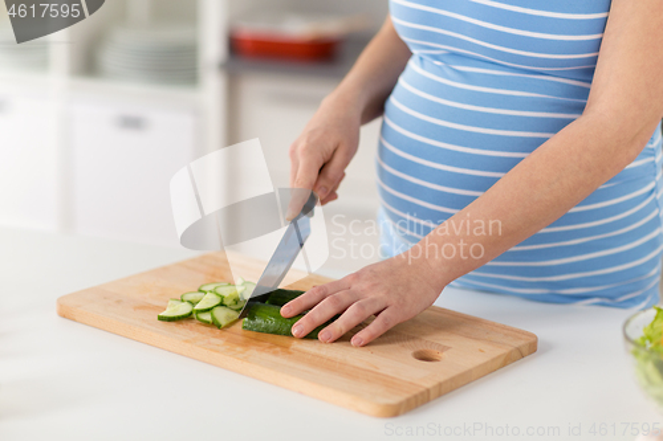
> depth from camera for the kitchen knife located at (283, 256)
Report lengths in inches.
51.9 in, roughly.
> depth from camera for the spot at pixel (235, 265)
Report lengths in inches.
57.7 in, roughly.
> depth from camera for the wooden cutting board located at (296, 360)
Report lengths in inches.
47.3 in, roughly.
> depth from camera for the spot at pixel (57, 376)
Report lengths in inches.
46.5 in, roughly.
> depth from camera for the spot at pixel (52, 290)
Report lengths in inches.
55.4 in, roughly.
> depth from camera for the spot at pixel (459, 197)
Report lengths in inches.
56.7 in, roughly.
